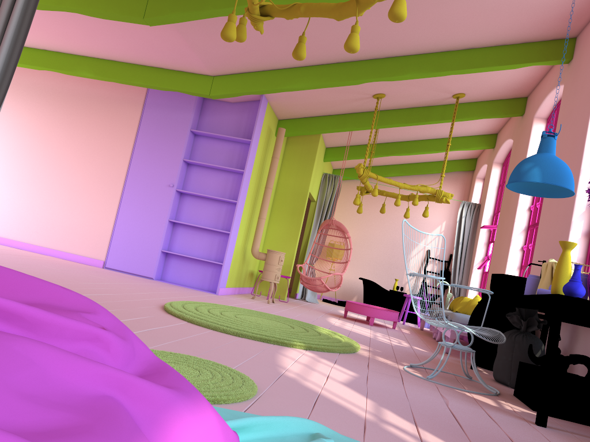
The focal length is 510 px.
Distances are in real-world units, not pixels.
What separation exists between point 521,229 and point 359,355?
13.9ft

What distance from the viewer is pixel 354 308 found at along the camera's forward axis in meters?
8.11

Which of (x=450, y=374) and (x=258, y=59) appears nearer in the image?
(x=450, y=374)

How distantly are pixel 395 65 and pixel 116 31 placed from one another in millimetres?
3479

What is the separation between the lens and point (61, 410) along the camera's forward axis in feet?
2.83

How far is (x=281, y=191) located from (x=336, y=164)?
3004mm

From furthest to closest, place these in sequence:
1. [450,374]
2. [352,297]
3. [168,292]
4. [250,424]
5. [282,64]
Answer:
[352,297]
[282,64]
[168,292]
[450,374]
[250,424]

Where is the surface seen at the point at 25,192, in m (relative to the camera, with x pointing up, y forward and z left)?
(0.54, 8.07, 4.26)

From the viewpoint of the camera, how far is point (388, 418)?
2.52 metres

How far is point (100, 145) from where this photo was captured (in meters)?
7.97

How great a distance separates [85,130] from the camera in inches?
316

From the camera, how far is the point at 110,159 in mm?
7914

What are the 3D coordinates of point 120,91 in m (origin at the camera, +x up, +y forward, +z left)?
(2.12, 8.02, 2.74)

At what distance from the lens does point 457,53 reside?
255 inches

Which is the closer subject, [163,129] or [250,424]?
[250,424]

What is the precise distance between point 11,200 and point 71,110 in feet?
5.63

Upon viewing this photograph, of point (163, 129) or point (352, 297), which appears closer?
point (163, 129)

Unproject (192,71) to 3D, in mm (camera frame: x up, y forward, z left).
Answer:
(2114, 6950, 1399)

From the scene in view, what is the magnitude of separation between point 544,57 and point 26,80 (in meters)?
7.70

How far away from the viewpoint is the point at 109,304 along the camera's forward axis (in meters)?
4.23

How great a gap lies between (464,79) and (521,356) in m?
4.44

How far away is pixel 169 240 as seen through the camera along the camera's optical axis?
25.7 feet

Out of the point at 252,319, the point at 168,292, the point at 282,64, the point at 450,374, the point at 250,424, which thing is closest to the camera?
the point at 250,424
